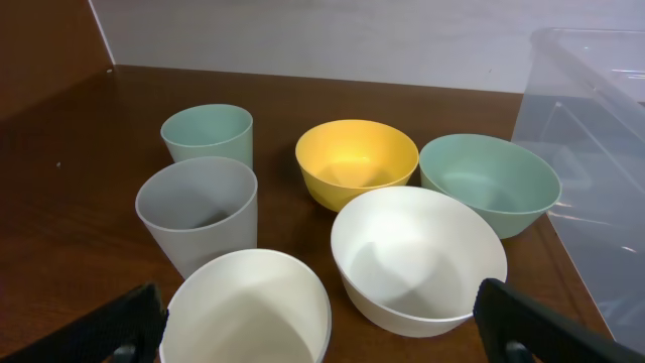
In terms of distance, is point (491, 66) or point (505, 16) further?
point (491, 66)

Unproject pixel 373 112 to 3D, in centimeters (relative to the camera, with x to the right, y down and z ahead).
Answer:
(7.3, -10.4, 48.6)

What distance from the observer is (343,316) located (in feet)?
0.782

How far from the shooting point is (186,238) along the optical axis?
0.191 metres

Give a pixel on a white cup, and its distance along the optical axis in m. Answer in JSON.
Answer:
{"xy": [247, 313], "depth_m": 0.195}

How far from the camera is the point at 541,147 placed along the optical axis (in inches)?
12.64

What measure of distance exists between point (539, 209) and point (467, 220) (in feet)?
0.214

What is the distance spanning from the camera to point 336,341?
8.82 inches

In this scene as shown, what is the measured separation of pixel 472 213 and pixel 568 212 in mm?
102

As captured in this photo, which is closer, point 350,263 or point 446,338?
point 446,338

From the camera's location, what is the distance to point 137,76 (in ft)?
1.987

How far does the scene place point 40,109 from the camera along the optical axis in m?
0.502

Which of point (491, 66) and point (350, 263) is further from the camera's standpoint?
point (491, 66)

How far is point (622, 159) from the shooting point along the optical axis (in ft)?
0.694

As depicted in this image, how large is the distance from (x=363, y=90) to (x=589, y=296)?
410 millimetres

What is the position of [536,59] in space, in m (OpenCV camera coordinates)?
(0.209, -0.121, 0.319)

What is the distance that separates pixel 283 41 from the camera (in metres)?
0.563

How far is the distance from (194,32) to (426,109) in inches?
16.84
